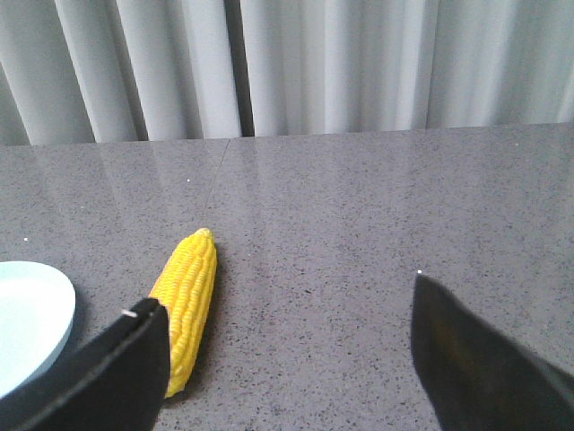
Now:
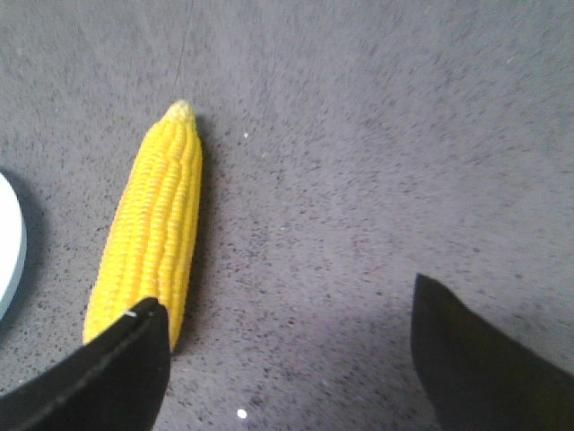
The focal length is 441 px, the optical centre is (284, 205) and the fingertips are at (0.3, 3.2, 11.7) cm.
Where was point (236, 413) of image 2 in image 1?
out of view
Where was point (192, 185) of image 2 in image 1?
[209, 274]
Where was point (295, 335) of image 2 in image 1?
[282, 383]
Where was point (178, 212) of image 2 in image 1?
[199, 286]
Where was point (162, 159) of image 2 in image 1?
[190, 254]
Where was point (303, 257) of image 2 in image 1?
[290, 330]
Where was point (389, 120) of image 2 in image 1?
[355, 245]
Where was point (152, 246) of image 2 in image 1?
[179, 302]
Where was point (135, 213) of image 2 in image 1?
[169, 283]
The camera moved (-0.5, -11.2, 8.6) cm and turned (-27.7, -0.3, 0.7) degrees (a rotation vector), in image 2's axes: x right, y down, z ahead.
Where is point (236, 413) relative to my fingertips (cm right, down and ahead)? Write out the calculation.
Same point in image 1: out of view, so can't triangulate
Depth: about 24.2 cm
Right of the camera = (x - centre x) * depth / focal length = (236 - 284) * 24.2 / 441 = -2.6 cm
Down from the camera = (y - centre y) * depth / focal length = (413 - 205) * 24.2 / 441 = 11.4 cm
Offset = (right, down, depth) - fingertips = (-2.6, 11.4, 24.2) - (0.3, 3.2, 11.7) = (-2.9, 8.2, 12.5) cm
Between the fingers? no
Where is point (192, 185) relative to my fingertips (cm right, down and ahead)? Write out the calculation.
Same point in image 1: (209, 274)
Lens distortion: small
Without the rotation = (209, 274) rotated by (27.7, 0.3, -0.7) degrees = (208, 56)
Disparity in y = 56 - 185 = -129 px
Pixels from centre = 56 - 205 = -149 px
Depth = (focal length * move down - pixels from centre * move ahead) / disparity = (441 * (-11.2) - (-149) * 8.6) / (-129) = (-4939.2 - (-1281.4)) / (-129) = -3657.8 / (-129) = 28.4 cm
Right of the camera = (x - centre x) * depth / focal length = (192 - 284) * 28.4 / 441 = -5.9 cm
Down from the camera = (y - centre y) * depth / focal length = (185 - 205) * 28.4 / 441 = -1.3 cm
Offset = (right, down, depth) - fingertips = (-5.9, -1.3, 28.4) - (0.3, 3.2, 11.7) = (-6.2, -4.5, 16.7) cm
Between the fingers? no
